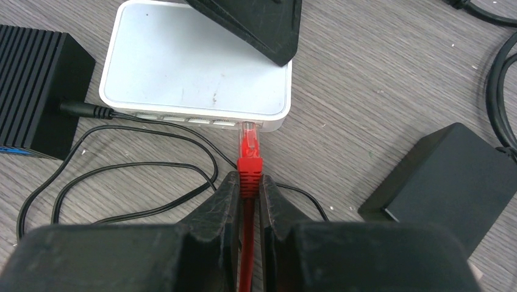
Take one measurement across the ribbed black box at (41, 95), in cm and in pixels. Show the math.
True size ≈ 6.7 cm
Opposite edges: (34, 154), (49, 31)
Size in the image = √((49 - 34)² + (154 - 31)²) = 124 px
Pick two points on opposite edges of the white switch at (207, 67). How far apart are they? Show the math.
True size ≈ 10.3 cm
Opposite edges: (108, 51), (291, 82)
Size in the image = √((291 - 108)² + (82 - 51)²) = 186 px
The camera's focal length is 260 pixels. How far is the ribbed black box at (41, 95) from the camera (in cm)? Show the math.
Distance = focal length · true size / size in the image = 260 · 6.7 / 124 = 14.0 cm
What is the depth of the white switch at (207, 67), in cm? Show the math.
Distance = focal length · true size / size in the image = 260 · 10.3 / 186 = 14.4 cm
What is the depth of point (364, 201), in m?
0.16
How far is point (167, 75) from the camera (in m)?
0.14
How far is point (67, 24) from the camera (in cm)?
17.2
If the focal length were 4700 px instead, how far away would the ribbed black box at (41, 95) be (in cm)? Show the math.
Distance = focal length · true size / size in the image = 4700 · 6.7 / 124 = 254.0 cm
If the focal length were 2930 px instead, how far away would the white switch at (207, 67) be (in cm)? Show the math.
Distance = focal length · true size / size in the image = 2930 · 10.3 / 186 = 162.3 cm
